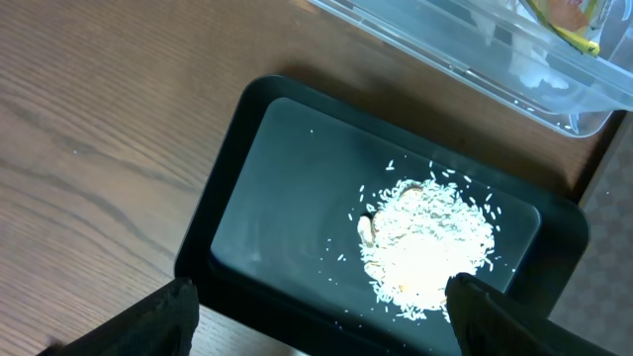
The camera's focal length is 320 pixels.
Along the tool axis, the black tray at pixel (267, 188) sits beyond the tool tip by eighteen centimetres.
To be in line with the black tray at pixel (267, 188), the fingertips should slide four centimetres to the left.
